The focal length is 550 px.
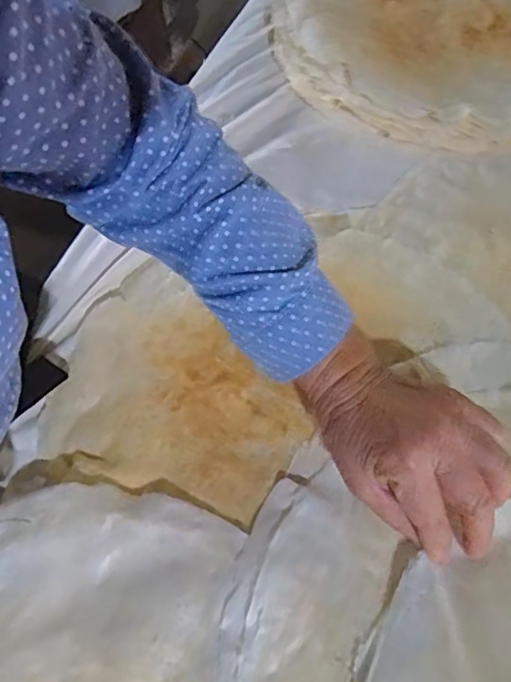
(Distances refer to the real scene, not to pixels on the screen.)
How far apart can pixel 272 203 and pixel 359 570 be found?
23.6 centimetres

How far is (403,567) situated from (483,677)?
6.4cm

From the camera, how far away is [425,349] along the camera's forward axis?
1.383 feet

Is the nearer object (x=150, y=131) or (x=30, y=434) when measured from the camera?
(x=150, y=131)

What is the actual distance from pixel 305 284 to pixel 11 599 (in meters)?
0.260

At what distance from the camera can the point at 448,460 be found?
319 millimetres

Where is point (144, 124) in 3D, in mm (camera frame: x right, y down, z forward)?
(-58, -115, 279)

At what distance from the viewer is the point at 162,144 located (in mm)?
287

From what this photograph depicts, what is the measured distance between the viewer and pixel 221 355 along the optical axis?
1.433 feet

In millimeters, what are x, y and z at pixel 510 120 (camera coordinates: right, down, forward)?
(265, -228, 521)

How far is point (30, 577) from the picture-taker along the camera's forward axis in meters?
0.373

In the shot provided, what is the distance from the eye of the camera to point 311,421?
1.362 ft

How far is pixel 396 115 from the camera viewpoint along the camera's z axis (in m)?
0.507

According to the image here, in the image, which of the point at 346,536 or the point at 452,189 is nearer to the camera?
the point at 346,536

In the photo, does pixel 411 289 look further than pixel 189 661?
Yes

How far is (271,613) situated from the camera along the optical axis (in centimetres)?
35.1

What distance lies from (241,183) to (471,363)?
222 millimetres

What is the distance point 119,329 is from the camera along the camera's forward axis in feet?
1.500

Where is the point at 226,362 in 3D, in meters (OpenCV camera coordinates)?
(-0.021, 0.014, 0.434)

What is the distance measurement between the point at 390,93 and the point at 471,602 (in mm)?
424

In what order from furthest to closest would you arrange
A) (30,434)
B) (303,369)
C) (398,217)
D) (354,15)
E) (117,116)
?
1. (354,15)
2. (398,217)
3. (30,434)
4. (303,369)
5. (117,116)

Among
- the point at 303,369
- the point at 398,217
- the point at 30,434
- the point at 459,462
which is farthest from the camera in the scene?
the point at 398,217

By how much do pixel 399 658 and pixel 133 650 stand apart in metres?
0.152
